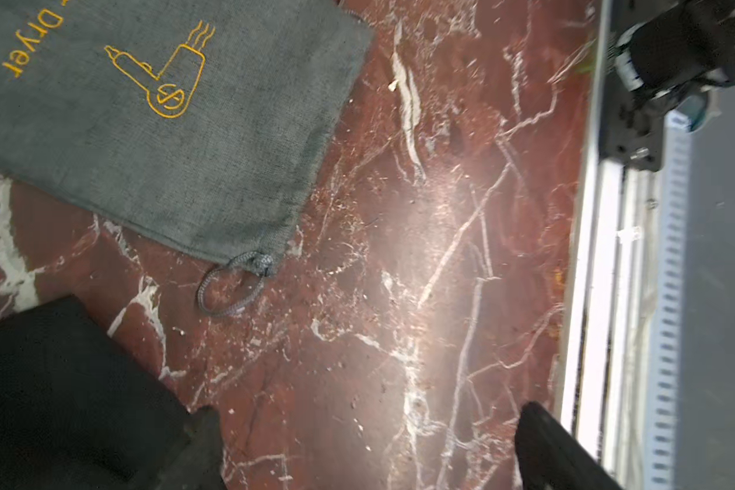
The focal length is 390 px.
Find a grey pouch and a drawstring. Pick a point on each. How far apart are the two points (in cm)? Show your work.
Grey pouch: pixel (126, 66), depth ≈ 27.2 cm
Drawstring: pixel (262, 261), depth ≈ 26.2 cm
Difference in the image plane ≈ 15.8 cm
Depth difference = 27.2 − 26.2 = 1.0 cm
Distance = √(difference in the image plane² + depth difference²) = √(15.8² + 1.0²) = 15.8 cm
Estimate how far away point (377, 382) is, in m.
0.299
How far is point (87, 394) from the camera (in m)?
0.205
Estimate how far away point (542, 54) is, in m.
0.375
